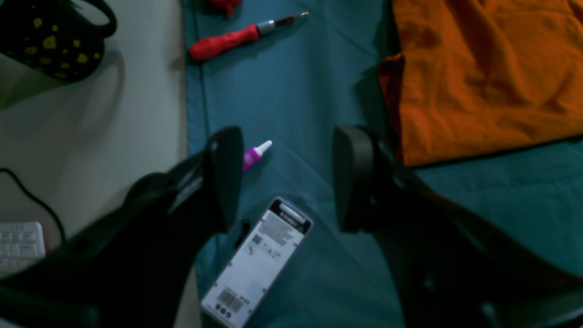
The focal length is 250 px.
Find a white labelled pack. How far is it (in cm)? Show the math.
Position in the image: (257, 269)
Opposite edges: (235, 250), (276, 278)
Span in the image = sqrt((276 - 235)^2 + (278 - 250)^2) = 50 px
Physical span: about 4.8 cm
Depth = focal length * physical span / span in the image = 250 * 4.8 / 50 = 24.0 cm
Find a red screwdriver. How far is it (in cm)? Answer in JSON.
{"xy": [241, 35], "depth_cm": 27.7}
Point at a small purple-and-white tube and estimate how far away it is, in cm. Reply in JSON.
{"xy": [256, 153], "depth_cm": 25.9}
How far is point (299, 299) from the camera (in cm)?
25.3
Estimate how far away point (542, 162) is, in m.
0.25
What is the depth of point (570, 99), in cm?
24.8
